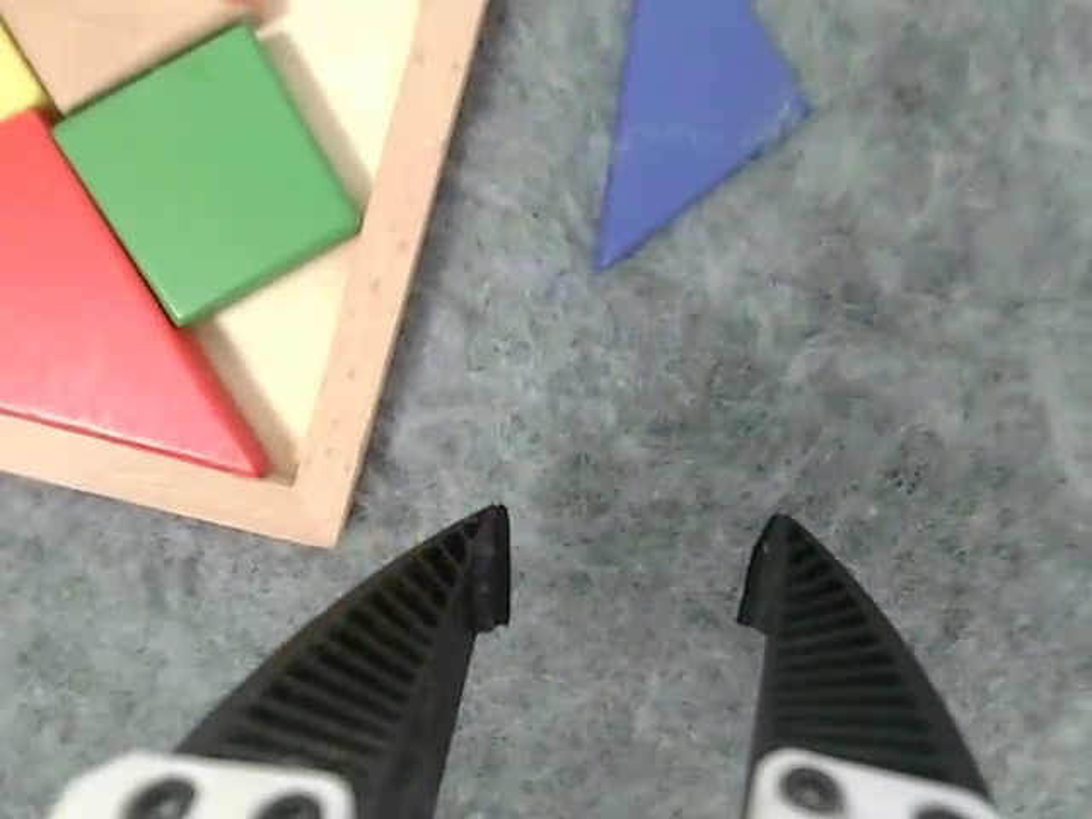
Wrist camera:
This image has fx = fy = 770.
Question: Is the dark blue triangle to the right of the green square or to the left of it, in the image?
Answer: Right.

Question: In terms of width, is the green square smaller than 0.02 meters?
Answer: No.

